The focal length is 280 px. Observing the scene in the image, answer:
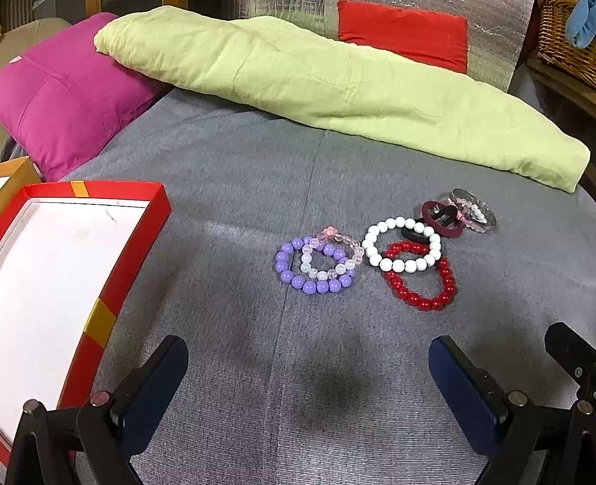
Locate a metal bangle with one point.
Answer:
(478,205)

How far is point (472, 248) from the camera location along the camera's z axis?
0.23m

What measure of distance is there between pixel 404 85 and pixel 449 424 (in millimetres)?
405

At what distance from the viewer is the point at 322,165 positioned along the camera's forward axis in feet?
1.01

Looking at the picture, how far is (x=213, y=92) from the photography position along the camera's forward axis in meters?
0.36

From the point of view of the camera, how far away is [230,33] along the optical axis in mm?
320

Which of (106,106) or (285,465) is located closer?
(285,465)

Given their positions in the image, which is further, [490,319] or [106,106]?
[106,106]

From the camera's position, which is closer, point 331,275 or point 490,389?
point 490,389

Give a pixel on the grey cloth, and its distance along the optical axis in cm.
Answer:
(231,197), 26.6 cm

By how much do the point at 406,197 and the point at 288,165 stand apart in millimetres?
132

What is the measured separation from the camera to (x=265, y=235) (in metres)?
0.23

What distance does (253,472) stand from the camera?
4.57 inches

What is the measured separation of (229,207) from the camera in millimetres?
257

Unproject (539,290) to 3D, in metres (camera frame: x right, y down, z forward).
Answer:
(0.239, 0.044, 0.201)

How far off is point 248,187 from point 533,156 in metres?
0.44

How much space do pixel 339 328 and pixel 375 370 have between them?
37 mm

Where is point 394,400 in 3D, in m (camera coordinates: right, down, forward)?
(0.058, 0.095, 0.145)

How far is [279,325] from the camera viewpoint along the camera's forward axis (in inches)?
7.10

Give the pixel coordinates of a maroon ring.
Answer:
[433,209]

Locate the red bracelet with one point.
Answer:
(425, 302)
